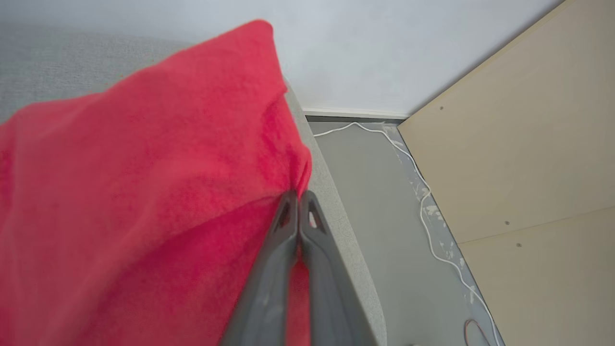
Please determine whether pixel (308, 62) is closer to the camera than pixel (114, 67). no
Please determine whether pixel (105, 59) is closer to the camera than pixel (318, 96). yes
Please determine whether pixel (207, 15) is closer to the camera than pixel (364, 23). yes
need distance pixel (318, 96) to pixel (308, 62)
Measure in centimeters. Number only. 14.1
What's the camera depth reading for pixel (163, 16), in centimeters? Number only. 37.1
